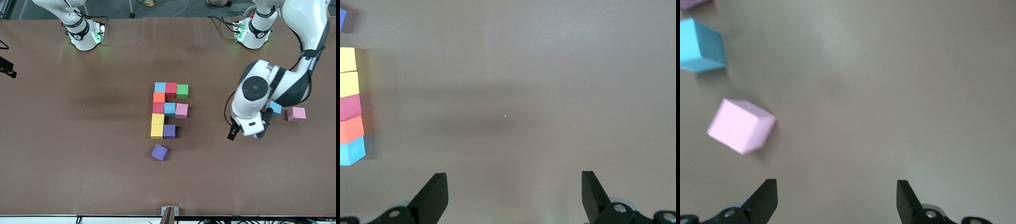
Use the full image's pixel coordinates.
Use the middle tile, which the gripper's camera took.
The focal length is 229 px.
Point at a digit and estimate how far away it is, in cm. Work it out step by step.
Position in the image: (351, 107)
Edges: (348, 96), (351, 118)
Apparent size = √((351 - 348)² + (118 - 96)²) = 22 px
Actual size ≈ 5.9 cm
Depth = focal length × actual size / apparent size = 229 × 5.9 / 22 = 61.4 cm
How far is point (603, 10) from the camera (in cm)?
57.8
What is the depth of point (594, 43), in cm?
59.4
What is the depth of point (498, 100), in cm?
62.2
